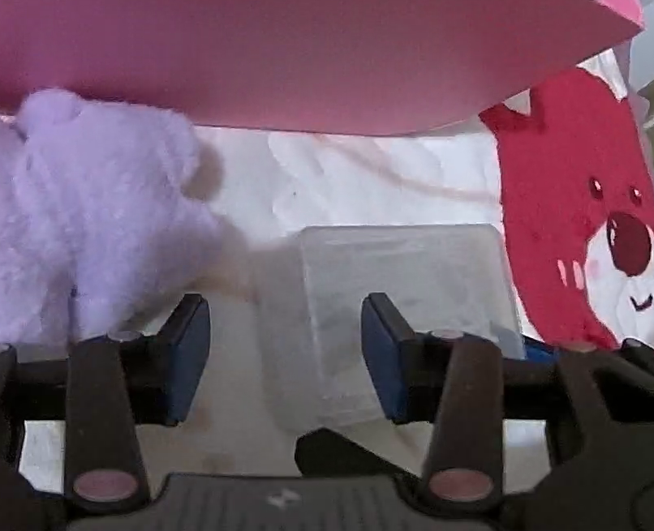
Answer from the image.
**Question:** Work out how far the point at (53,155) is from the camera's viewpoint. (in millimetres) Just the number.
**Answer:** 124

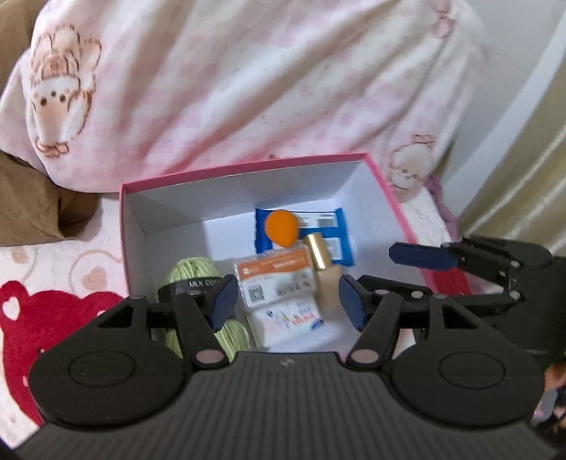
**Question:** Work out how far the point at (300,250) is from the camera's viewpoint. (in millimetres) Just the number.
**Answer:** 293

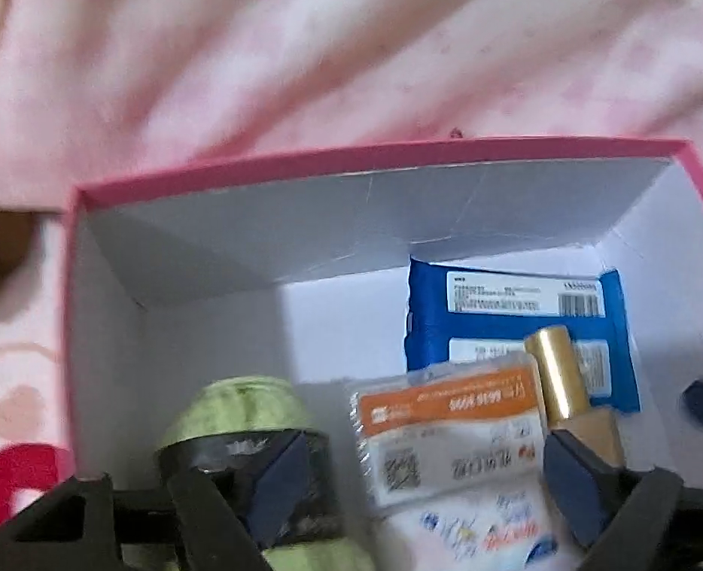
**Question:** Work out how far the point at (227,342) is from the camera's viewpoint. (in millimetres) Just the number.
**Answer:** 278

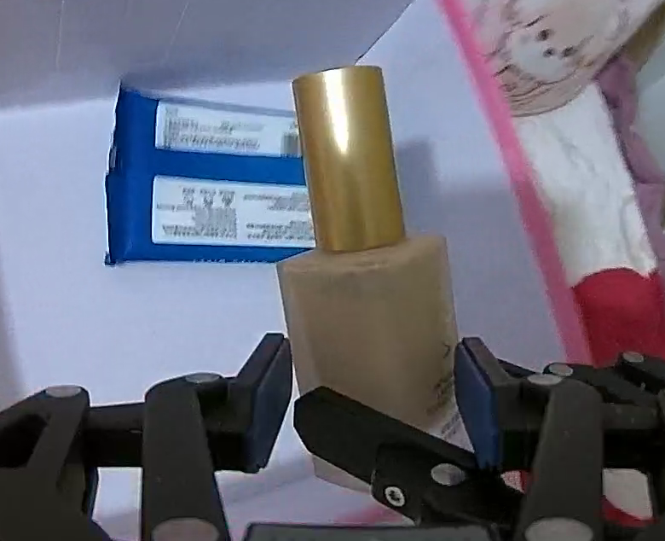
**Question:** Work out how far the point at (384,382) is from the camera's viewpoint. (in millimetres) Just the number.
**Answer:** 146

